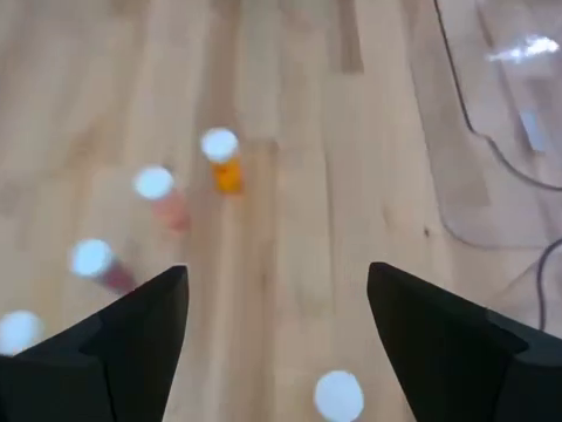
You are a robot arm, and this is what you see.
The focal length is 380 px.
Question: How much does the wrist need to advance for the fingertips to be even with the wide white cap at (93, 257)? Round it.
Answer: approx. 13 centimeters

Question: is it lined up with the bottle at (218, 140) within 1.9 centimeters or not
Answer yes or no.
Answer: no

Question: Which way must you shift to be aligned with the wide white cap at (93, 257): left or right?
Answer: left

Question: What's the z-distance of the bottle at (218, 140) from the camera? Round it.
Answer: approx. 28 centimeters

